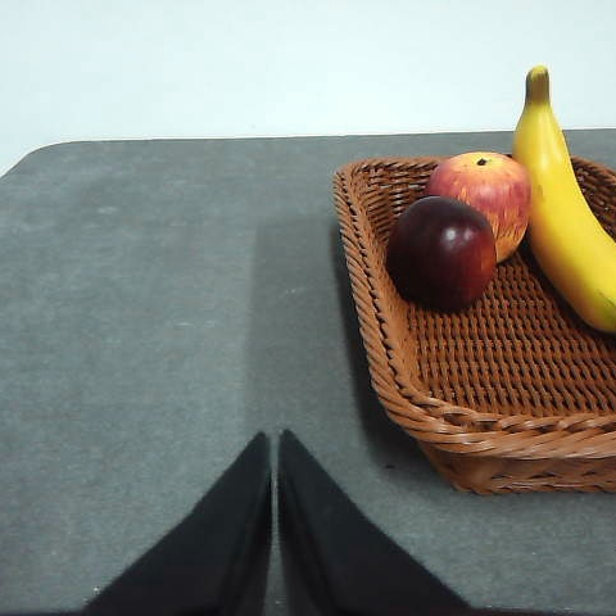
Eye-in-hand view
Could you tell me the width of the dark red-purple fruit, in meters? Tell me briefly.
My estimate is 0.061 m.

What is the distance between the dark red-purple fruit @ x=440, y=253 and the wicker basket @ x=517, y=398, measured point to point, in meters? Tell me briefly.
I get 0.087 m.

